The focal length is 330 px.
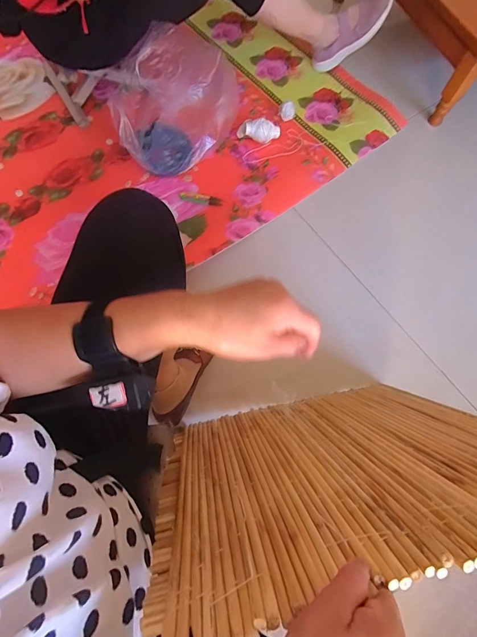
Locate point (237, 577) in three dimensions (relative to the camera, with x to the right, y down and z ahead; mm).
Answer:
(-1, 215, 271)

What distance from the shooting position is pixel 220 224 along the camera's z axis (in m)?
0.874

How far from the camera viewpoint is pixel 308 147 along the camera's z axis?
983mm

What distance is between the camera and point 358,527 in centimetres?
30.1

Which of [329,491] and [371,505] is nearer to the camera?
[371,505]

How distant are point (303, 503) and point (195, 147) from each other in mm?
917

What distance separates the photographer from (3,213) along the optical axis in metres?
0.897

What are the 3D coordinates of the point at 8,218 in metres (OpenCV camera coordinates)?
(-0.632, -0.275, 0.895)

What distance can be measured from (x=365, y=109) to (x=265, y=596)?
1.229 metres

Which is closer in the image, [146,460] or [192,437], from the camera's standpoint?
[146,460]

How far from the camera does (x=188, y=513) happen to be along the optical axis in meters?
0.378

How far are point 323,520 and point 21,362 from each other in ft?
1.048

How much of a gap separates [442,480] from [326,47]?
4.064 ft

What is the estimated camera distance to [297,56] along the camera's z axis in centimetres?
114.9

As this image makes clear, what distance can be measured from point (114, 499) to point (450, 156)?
1.262m

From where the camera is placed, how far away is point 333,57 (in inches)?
41.32

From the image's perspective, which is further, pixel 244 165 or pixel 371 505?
pixel 244 165

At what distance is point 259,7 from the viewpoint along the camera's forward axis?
35.11 inches

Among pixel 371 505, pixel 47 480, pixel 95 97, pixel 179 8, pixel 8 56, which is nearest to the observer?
pixel 47 480

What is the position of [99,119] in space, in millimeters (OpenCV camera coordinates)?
(-443, -632, 1037)

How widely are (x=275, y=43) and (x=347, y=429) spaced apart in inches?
51.38

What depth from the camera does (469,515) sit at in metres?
0.292

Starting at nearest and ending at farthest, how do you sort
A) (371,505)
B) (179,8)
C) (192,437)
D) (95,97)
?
1. (371,505)
2. (192,437)
3. (179,8)
4. (95,97)
